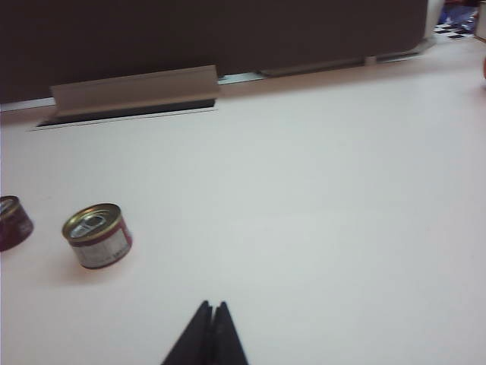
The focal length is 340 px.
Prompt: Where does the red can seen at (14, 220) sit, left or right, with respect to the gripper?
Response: Hmm, left.

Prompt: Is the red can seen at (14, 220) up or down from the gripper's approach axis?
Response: Move the gripper down.

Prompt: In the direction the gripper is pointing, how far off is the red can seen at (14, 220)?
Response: About 22.6 cm.

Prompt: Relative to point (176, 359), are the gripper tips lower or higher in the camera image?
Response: In the camera image, the gripper tips appear higher than point (176, 359).

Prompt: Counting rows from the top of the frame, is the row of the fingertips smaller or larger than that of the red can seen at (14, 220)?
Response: The row number is larger for the fingertips.

